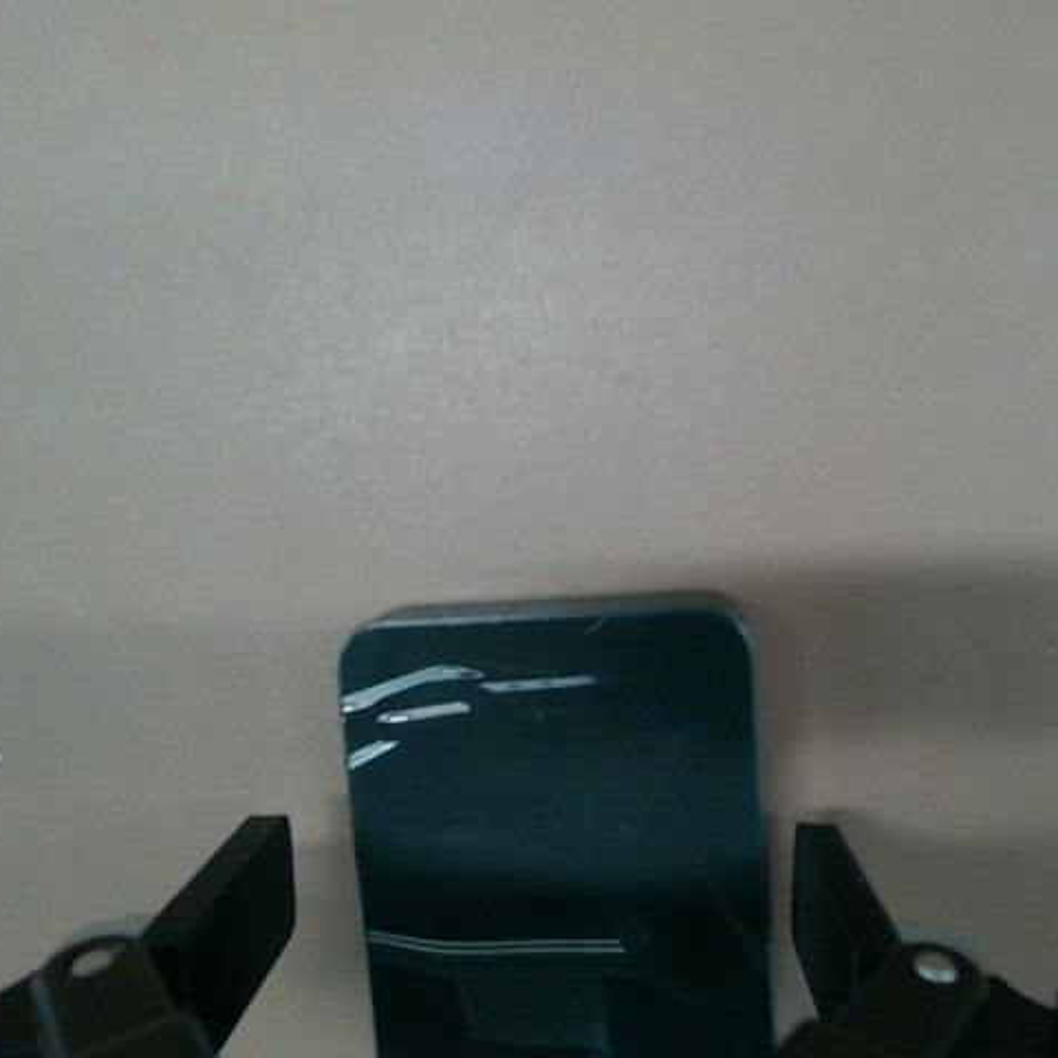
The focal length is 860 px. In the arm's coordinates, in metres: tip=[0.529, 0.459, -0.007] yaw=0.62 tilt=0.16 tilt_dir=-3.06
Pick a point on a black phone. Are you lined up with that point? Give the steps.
Black phone: at (554, 754)
Spot straight below the gripper: (551, 842)
Gap right in the image ≈ 0.004 m
Gap up in the image ≈ 0.022 m
Image right, in the arm's axes = (cos(yaw), sin(yaw)) = (cos(0.62), sin(0.62)) = (0.814, 0.581)
Image up, in the arm's axes = (-sin(yaw), cos(yaw)) = (-0.581, 0.814)
Move = gap right · image right + gap up · image up = 0.004 · (0.814, 0.581) + 0.022 · (-0.581, 0.814) = (-0.010, 0.020) m
Target = tip + move = (0.529, 0.459) + (-0.010, 0.020) = (0.519, 0.479) m
Length of the move = √((-0.010)² + 0.020²) = 0.022 m
Lined up (within 0.02 m)? 0.022 ≥ 0.02, so no
